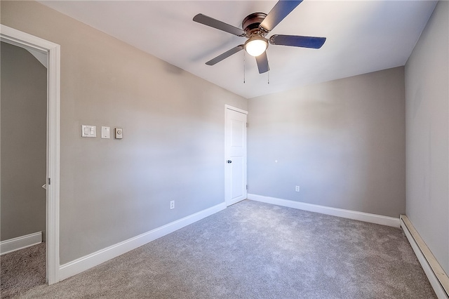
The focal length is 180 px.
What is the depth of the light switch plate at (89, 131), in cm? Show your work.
Edges: (81, 131), (96, 131)
Real span ≈ 15.1 cm
Apparent span = 96 - 81 = 15 px
Depth = focal length × real span / apparent span = 180 × 15.1 / 15 = 181.2 cm
